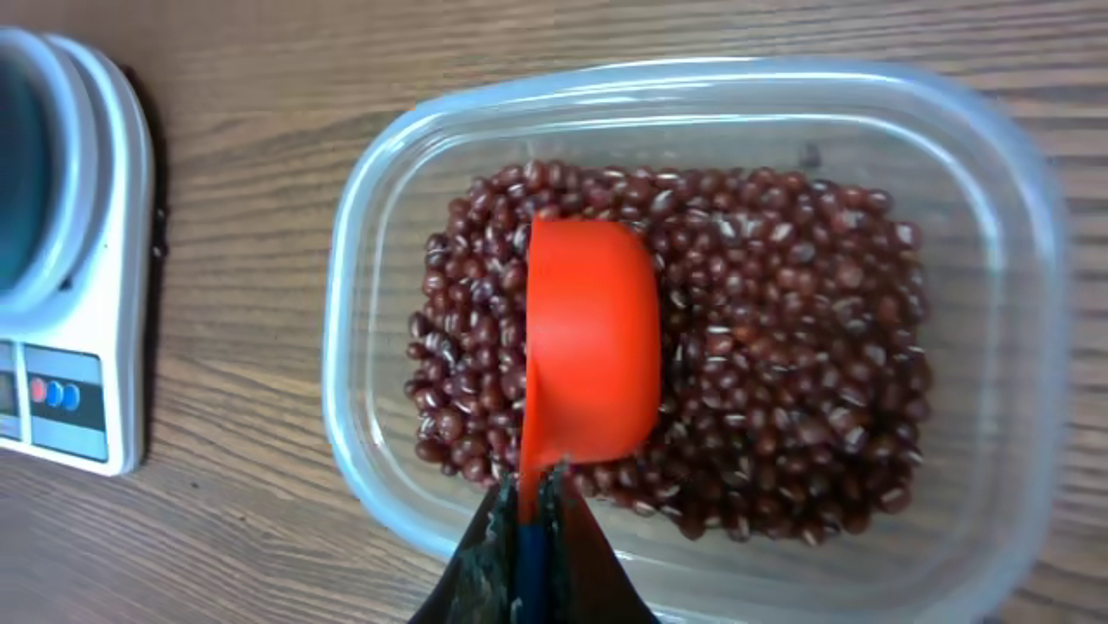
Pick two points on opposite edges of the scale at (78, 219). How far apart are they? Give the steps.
True span ~ 21.3 cm
Edge pixels: (78, 44), (78, 467)
Span in pixels = 467 - 44 = 423 px
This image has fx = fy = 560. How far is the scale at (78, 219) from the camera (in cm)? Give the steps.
Depth = focal length * true span / span in pixels = 560 * 21.3 / 423 = 28.2 cm
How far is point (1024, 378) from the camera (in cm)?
15.3
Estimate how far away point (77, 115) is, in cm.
25.7
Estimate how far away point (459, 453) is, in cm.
15.6
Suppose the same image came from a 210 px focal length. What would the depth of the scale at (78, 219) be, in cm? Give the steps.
Depth = focal length * true span / span in pixels = 210 * 21.3 / 423 = 10.6 cm
